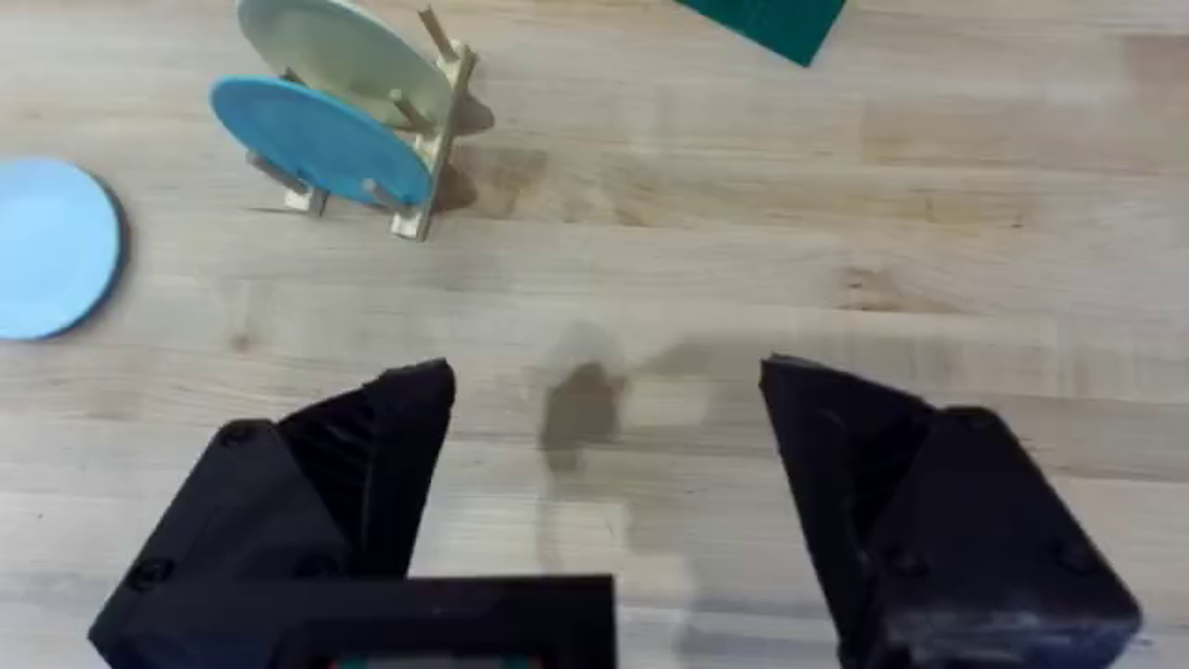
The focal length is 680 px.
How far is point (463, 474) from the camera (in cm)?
40.5
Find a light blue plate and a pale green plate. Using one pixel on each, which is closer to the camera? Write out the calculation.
Light blue plate: pixel (45, 246), depth: about 42.5 cm
Pale green plate: pixel (344, 45), depth: about 35.4 cm
Depths: 35.4 < 42.5
Answer: pale green plate
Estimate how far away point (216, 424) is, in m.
0.413
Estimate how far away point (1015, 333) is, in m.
0.403
